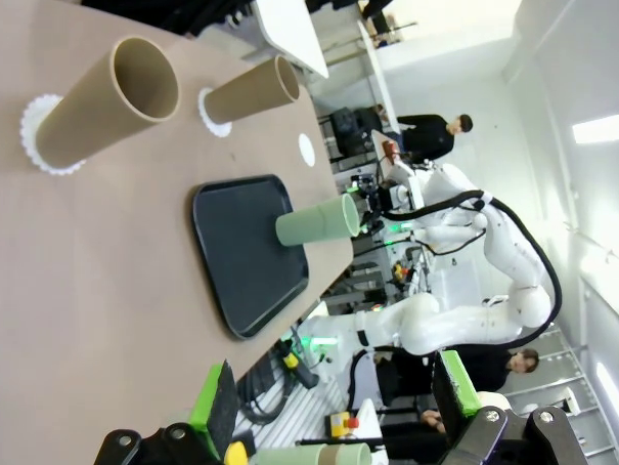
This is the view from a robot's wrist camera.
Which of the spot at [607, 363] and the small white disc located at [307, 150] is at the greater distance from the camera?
spot at [607, 363]
